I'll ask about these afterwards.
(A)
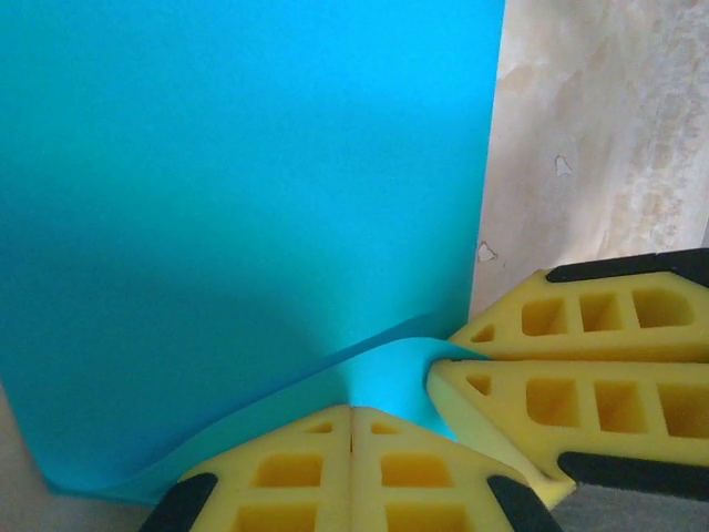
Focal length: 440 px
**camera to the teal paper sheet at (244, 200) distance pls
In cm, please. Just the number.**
6.5

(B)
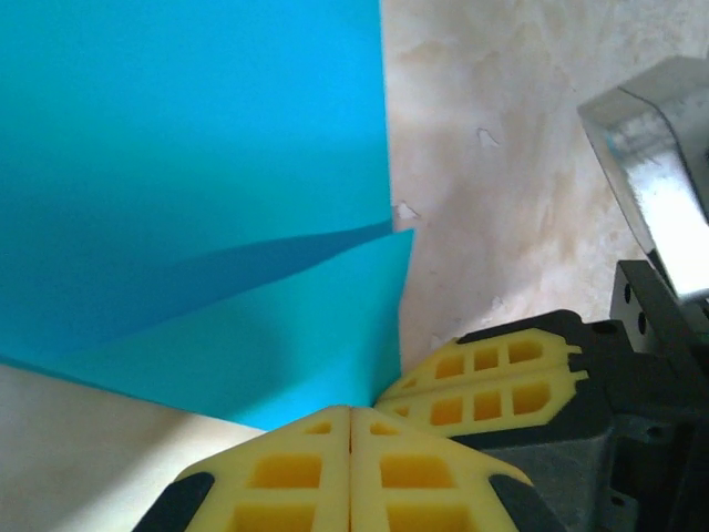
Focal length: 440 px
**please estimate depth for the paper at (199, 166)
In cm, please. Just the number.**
8.7

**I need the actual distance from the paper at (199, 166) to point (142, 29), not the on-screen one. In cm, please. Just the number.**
2.5

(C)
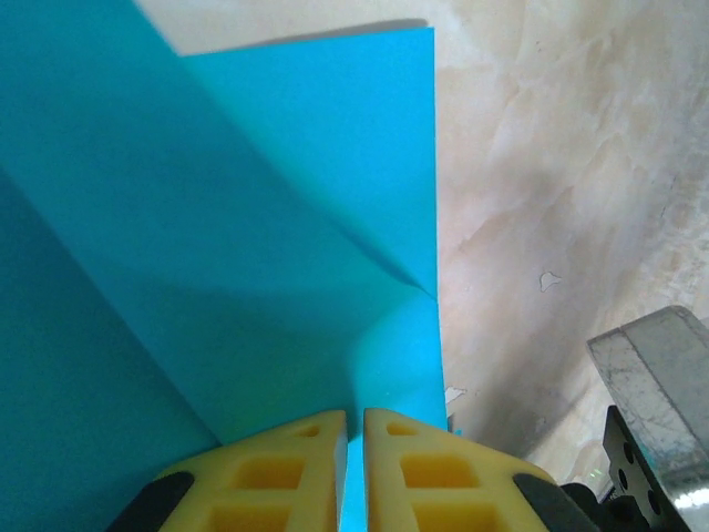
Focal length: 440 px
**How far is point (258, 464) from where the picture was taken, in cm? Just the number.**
7.0

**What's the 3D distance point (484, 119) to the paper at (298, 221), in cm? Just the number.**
5.1

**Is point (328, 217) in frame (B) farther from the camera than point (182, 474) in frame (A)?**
yes

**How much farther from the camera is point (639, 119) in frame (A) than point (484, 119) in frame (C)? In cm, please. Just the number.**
10.6

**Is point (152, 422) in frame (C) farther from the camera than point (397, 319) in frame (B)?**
no

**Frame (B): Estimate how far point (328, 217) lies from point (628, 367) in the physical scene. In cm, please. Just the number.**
8.3

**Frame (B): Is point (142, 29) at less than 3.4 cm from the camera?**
no

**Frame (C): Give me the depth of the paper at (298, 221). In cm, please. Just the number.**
7.4

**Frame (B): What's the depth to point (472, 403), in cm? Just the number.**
12.0

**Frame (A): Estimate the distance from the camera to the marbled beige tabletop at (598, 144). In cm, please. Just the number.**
17.0

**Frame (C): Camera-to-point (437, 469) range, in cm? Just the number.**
7.1

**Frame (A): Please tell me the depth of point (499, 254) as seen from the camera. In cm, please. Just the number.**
13.0

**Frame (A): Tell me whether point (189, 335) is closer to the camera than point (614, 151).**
yes

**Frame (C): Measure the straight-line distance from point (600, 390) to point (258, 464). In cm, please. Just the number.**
22.1

